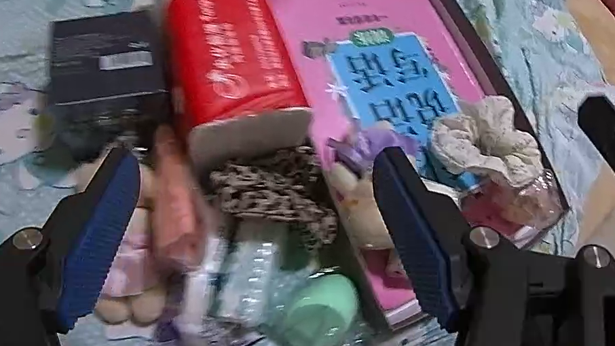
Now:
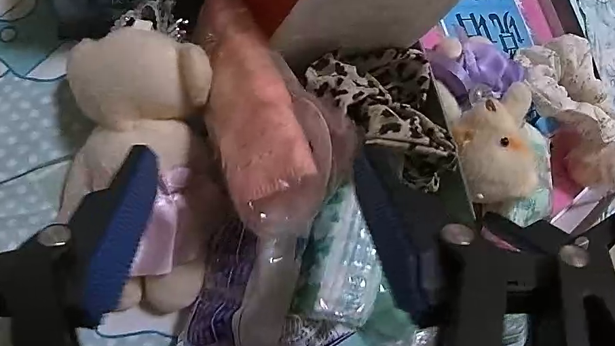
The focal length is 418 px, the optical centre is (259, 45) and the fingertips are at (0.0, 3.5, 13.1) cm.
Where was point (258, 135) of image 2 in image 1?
[169, 215]
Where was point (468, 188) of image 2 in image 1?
[353, 241]
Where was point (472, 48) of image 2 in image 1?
[364, 135]
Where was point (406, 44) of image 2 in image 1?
[294, 144]
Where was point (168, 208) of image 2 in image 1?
[136, 256]
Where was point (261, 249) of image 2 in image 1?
[186, 280]
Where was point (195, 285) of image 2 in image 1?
[159, 304]
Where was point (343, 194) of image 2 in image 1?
[238, 247]
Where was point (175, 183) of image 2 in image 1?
[140, 242]
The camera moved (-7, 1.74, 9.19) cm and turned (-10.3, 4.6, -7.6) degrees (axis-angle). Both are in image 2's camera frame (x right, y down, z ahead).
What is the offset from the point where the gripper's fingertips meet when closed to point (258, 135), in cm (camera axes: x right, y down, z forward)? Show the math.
Same point in image 1: (169, 215)
Lens distortion: too large to triangulate
Estimated depth ≈ 10.9 cm
Right of the camera = (x - centre x) * depth / focal length = (258 - 259) * 10.9 / 418 = 0.0 cm
Down from the camera = (y - centre y) * depth / focal length = (135 - 45) * 10.9 / 418 = 2.3 cm
From the fingertips = (right, down, depth) - fingertips = (0.0, 2.3, 10.9) - (0.0, 3.5, 13.1) = (0.0, -1.2, -2.2) cm
Would closing now pinch that exact spot? maybe
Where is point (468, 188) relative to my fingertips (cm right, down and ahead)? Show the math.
Same point in image 1: (353, 241)
Lens distortion: too large to triangulate
Estimated depth ≈ 16.7 cm
Right of the camera ≈ 9.6 cm
Down from the camera ≈ 6.6 cm
From the fingertips = (right, down, depth) - fingertips = (9.6, 6.6, 16.7) - (0.0, 3.5, 13.1) = (9.6, 3.1, 3.6) cm
Would closing now pinch that exact spot? no
